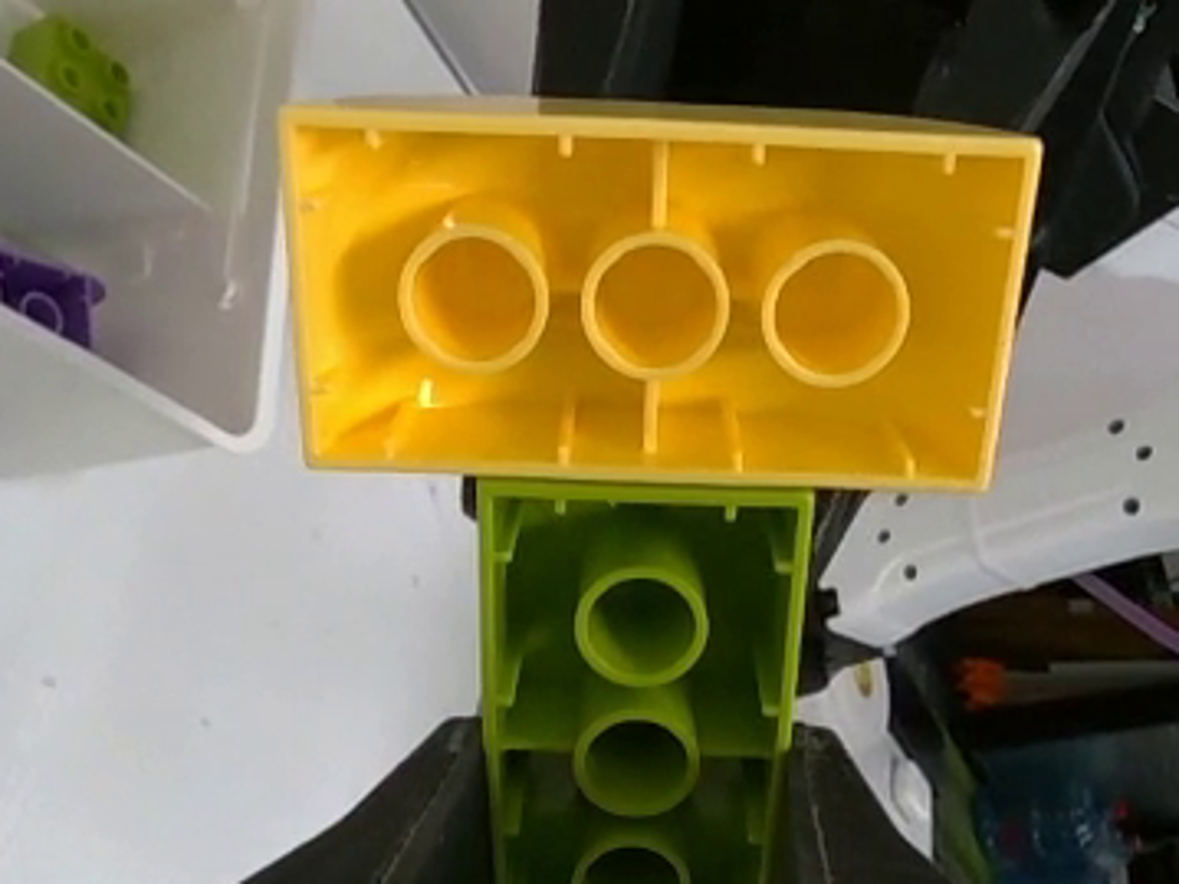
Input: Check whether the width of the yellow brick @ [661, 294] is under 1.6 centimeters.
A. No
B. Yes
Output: A. No
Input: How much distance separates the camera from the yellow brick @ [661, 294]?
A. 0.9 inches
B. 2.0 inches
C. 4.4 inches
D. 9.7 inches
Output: C. 4.4 inches
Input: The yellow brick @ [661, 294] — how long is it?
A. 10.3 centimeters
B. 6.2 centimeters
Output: B. 6.2 centimeters
